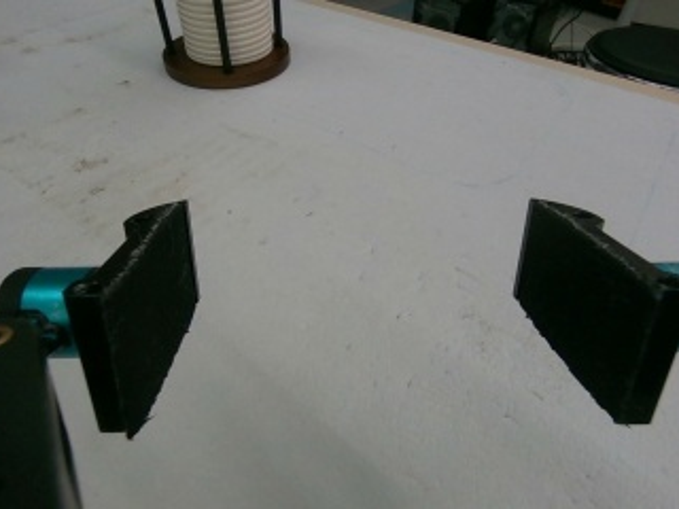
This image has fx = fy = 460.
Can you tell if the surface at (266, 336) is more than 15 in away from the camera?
nope
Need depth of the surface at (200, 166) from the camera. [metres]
0.284 m.
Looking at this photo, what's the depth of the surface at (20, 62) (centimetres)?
Roughly 38.5 cm from the viewpoint.
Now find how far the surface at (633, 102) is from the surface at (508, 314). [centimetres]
About 25.3 cm apart.
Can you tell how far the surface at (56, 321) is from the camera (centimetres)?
Estimated at 7.7 cm.
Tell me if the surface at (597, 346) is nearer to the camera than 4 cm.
nope
